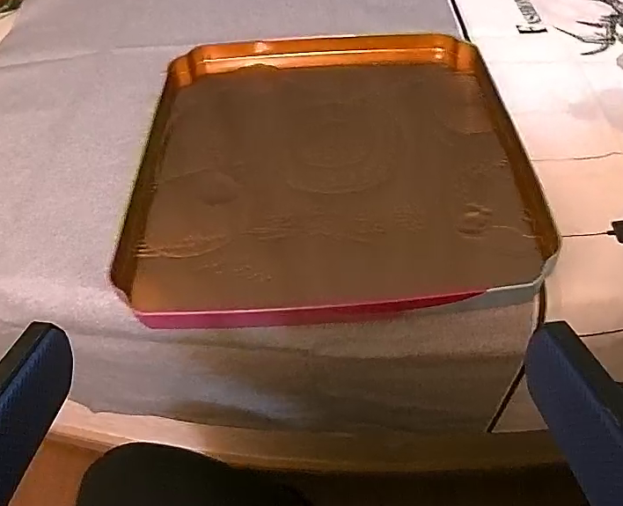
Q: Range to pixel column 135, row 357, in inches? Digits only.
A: 13.2
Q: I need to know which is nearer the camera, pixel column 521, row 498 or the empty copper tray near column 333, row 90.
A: empty copper tray near column 333, row 90
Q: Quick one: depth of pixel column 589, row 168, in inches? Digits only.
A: 13.0
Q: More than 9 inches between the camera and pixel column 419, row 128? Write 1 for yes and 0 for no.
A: 1
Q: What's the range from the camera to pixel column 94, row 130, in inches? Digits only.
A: 15.5
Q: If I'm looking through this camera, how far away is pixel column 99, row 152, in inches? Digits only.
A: 14.9
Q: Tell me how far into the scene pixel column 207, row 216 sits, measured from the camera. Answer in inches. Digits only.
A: 13.2
